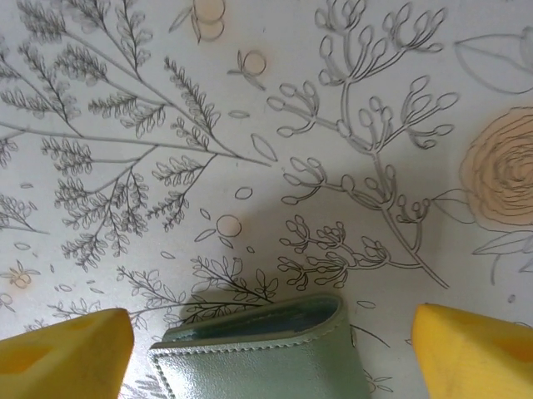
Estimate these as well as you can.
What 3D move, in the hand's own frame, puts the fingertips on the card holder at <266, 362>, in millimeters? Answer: left by 2 mm; down by 27 mm; forward by 8 mm
